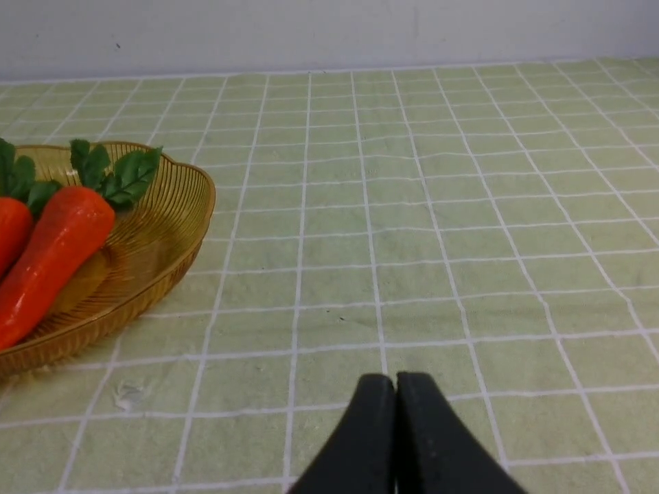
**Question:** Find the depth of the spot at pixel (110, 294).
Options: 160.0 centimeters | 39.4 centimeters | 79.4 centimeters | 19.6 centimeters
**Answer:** 39.4 centimeters

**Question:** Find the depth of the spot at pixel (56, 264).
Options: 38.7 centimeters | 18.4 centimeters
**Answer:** 38.7 centimeters

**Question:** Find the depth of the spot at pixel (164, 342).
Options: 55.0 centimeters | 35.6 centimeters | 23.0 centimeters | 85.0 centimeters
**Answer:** 35.6 centimeters

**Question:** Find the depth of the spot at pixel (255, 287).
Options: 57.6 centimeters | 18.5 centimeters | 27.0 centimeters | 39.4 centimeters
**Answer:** 39.4 centimeters

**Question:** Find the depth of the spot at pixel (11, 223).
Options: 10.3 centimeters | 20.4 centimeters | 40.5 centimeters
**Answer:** 40.5 centimeters

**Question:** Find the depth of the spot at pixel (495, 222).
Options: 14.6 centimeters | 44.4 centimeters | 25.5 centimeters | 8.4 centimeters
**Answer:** 44.4 centimeters

